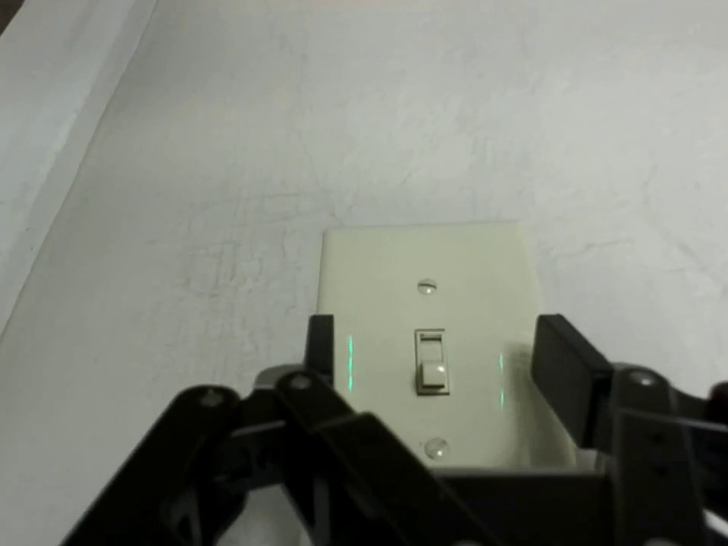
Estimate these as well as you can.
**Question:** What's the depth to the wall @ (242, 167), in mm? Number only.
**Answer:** 253

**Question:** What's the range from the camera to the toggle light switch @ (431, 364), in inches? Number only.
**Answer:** 7

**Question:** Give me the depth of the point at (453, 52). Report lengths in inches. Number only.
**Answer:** 11

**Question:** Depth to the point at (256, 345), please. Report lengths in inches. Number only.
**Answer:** 8

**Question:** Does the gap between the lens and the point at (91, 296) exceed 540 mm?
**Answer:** No.

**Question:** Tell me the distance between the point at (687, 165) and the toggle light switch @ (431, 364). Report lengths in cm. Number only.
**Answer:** 14

